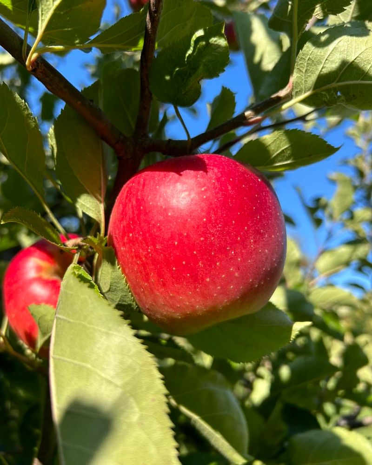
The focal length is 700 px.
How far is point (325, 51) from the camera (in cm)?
30.1
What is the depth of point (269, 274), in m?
0.30
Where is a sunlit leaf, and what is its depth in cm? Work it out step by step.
Location: (246, 335)
Edges: (193, 345), (292, 325)
Size in pixels = √((292 − 193)² + (345 − 325)²) = 101 px
Physical size ≈ 4.8 cm
Distance = focal length × physical size / size in pixels = 700 × 4.8 / 101 = 33.3 cm
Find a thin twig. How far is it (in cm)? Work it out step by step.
Location: (221, 129)
Edges: (145, 151), (290, 95)
Size in pixels = √((290 − 145)² + (151 − 95)²) = 155 px
Physical size ≈ 7.2 cm
Distance = focal length × physical size / size in pixels = 700 × 7.2 / 155 = 32.5 cm
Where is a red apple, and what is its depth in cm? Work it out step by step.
Location: (199, 241)
Edges: (157, 164), (238, 316)
Size in pixels = √((238 − 157)² + (316 − 164)²) = 172 px
Physical size ≈ 7.3 cm
Distance = focal length × physical size / size in pixels = 700 × 7.3 / 172 = 29.7 cm
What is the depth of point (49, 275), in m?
0.36
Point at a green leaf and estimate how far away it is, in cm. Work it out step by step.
Location: (78, 158)
Edges: (69, 106), (102, 229)
Size in pixels = √((102 − 69)² + (229 − 106)²) = 127 px
Physical size ≈ 6.1 cm
Distance = focal length × physical size / size in pixels = 700 × 6.1 / 127 = 33.6 cm
